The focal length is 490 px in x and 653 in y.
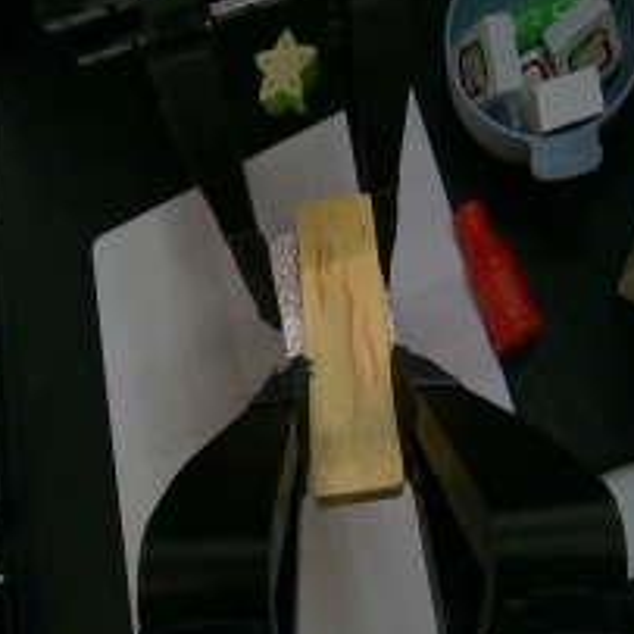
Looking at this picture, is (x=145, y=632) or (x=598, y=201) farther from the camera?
(x=598, y=201)

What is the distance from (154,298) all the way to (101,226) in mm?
75

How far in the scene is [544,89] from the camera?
26.7 cm

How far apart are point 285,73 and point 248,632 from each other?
31.5cm

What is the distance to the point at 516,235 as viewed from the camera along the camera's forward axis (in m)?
0.313

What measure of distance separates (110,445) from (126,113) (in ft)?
0.689

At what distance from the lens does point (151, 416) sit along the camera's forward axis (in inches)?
13.46

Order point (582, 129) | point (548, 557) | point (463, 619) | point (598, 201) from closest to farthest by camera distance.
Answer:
point (548, 557), point (463, 619), point (582, 129), point (598, 201)

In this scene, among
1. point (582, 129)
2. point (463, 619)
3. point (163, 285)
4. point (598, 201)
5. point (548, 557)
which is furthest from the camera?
point (163, 285)

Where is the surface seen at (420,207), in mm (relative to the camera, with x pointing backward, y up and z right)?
(-330, 55, 70)

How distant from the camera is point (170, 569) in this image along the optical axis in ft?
0.235

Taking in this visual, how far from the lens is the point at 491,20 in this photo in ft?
0.927

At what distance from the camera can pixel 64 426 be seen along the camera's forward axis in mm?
357

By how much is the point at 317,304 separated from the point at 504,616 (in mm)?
86

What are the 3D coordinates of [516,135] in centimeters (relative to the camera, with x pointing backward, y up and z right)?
(-27.3, 7.7, 11.3)

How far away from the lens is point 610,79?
0.299 m

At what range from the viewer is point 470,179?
329mm

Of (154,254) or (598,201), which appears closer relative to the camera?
(598,201)

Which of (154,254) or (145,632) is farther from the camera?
(154,254)

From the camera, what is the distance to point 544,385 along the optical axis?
28.8cm

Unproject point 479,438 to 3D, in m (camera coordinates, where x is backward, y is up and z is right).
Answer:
(-0.092, -0.017, 0.031)

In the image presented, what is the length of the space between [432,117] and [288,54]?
0.106m

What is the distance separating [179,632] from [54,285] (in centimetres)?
37.4
